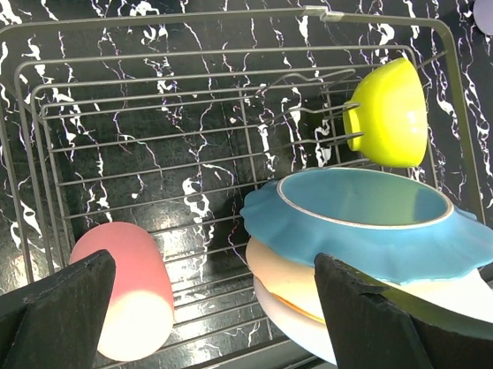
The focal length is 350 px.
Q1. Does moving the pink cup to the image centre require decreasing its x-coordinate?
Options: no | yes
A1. no

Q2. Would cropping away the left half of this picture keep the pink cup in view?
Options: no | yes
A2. no

